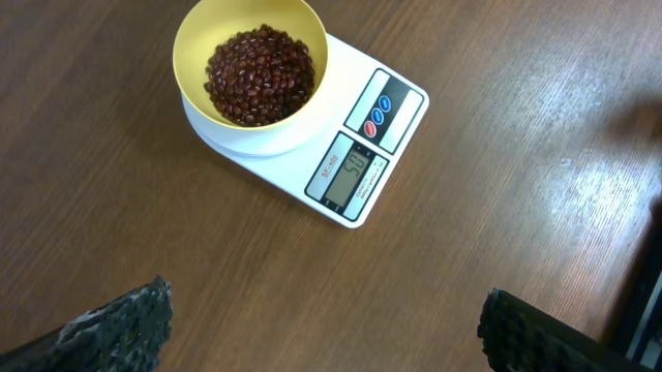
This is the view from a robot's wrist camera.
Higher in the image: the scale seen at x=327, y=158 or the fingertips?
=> the scale seen at x=327, y=158
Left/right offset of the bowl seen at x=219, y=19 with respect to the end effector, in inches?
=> left: 3.7 inches
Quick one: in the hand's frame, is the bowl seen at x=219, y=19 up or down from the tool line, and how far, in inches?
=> up: 3.0 inches
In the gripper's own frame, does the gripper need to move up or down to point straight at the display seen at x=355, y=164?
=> down
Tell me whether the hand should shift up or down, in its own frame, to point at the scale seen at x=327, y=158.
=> down
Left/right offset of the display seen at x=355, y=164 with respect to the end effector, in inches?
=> right: 0.9 inches
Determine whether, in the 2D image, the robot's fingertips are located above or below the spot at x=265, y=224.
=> below
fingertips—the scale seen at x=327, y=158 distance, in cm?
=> 22.3 centimeters
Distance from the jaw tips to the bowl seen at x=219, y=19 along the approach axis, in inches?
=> 9.6 inches
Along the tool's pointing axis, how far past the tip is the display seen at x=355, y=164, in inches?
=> 8.7 inches
